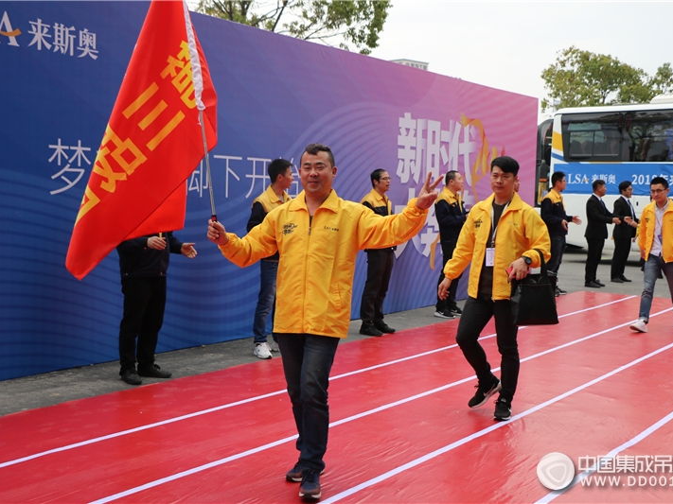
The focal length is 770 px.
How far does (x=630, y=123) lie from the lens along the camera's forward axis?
19.9 meters

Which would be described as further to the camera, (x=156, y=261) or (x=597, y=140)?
(x=597, y=140)

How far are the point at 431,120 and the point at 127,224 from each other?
24.3 feet

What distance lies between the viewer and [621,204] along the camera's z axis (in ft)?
52.1

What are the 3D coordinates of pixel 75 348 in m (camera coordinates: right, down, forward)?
(-2.46, 0.91, 7.27)

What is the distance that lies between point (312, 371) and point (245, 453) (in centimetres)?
113

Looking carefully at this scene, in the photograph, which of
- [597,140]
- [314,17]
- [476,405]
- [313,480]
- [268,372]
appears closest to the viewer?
[313,480]

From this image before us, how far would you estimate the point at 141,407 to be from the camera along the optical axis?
6.22 m

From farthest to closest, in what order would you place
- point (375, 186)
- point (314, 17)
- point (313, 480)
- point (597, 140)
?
point (314, 17)
point (597, 140)
point (375, 186)
point (313, 480)

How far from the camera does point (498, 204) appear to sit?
6.09 m

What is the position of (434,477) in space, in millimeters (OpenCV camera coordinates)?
(613, 1409, 4774)

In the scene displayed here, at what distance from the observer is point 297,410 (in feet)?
15.3

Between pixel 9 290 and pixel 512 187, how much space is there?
4.35 m

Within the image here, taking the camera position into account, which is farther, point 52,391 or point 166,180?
point 52,391

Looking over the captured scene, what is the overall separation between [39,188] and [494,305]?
4.11 metres

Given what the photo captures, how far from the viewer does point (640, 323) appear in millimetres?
10066

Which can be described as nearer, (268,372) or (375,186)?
(268,372)

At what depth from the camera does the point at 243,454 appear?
515 centimetres

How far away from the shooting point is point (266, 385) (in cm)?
704

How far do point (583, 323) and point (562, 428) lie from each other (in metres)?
5.28

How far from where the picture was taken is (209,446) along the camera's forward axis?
5305mm

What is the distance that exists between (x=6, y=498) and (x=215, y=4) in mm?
25072

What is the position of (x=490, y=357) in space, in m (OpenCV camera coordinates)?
(1.70, 1.17, 8.46)
